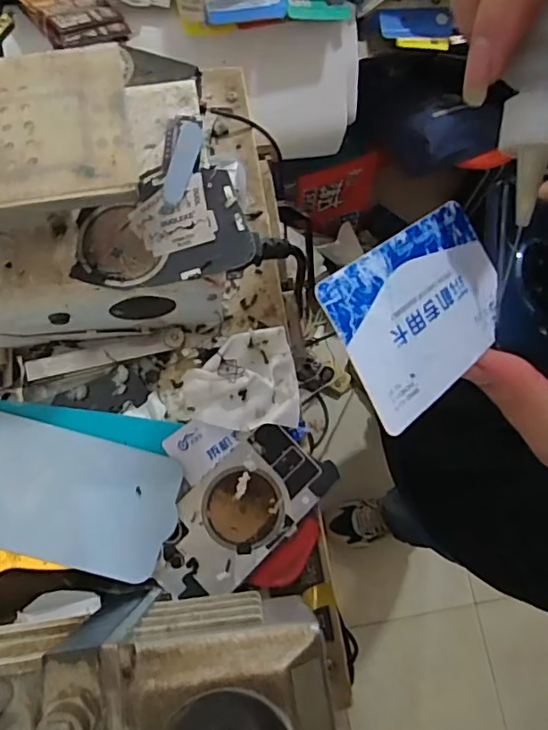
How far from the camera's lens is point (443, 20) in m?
0.96

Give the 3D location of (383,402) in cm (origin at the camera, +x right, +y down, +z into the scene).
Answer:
(3.5, 1.2, 17.2)

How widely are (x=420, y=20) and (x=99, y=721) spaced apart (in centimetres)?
110.8

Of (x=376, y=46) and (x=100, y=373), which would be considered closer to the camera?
(x=100, y=373)

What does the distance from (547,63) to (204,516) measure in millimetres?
295

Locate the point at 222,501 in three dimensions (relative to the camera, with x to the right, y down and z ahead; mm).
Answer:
(-34, 89, 356)

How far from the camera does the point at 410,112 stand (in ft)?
3.61

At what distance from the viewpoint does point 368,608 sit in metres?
1.35

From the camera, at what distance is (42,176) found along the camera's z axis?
10.31 inches

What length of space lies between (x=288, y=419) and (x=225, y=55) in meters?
0.82

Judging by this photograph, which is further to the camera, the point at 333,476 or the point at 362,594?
the point at 362,594

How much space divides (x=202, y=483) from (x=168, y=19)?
0.85m

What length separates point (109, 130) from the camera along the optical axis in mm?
269

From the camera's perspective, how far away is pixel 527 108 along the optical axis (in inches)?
7.04

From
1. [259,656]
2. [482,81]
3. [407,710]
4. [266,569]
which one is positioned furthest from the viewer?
[407,710]

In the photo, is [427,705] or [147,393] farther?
[427,705]

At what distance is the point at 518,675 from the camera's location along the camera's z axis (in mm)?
1337

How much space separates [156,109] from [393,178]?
127.3 centimetres

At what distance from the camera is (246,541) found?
1.155ft

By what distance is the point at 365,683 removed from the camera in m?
1.32

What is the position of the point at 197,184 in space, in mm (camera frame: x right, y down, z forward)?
(-45, -106, 319)

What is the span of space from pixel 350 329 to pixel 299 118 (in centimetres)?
92.3

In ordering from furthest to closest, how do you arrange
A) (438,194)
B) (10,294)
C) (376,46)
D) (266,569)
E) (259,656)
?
(438,194)
(376,46)
(266,569)
(10,294)
(259,656)
